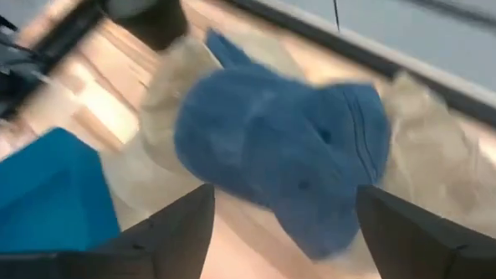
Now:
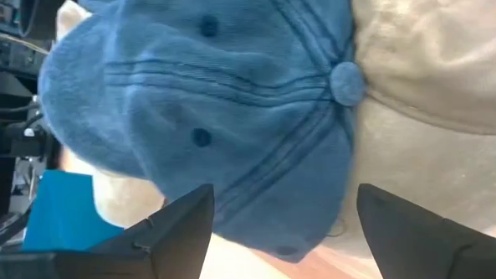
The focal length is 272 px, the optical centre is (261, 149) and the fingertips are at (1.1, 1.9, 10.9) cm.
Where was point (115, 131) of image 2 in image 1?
[228, 151]
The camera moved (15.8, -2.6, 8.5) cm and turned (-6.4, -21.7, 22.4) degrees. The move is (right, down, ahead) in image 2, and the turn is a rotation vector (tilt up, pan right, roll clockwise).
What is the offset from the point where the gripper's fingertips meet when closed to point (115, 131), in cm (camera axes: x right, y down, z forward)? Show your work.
Match in image 1: (228, 151)
Lens distortion: small
Corrected for the turn = (228, 151) rotated by (6.4, 21.7, -22.4) degrees = (328, 113)
Parallax in x = 328 - 115 = 213 px
Pixels from centre = 328 - 261 = 67 px
Depth = (focal length × move right - pixels from centre × move ahead) / parallax = (272 × 15.8 - 67 × 8.5) / 213 = (4297.6 - 569.5) / 213 = 3728.1 / 213 = 17.5 cm
Right of the camera = (x - centre x) × depth / focal length = (115 - 261) × 17.5 / 272 = -9.4 cm
Down from the camera = (y - centre y) × depth / focal length = (131 - 149) × 17.5 / 272 = -1.2 cm
From the fingertips = (right, down, depth) - fingertips = (-9.4, -1.2, 17.5) - (1.1, 1.9, 10.9) = (-10.5, -3.1, 6.6) cm
Would the fingertips close on that exact spot? no
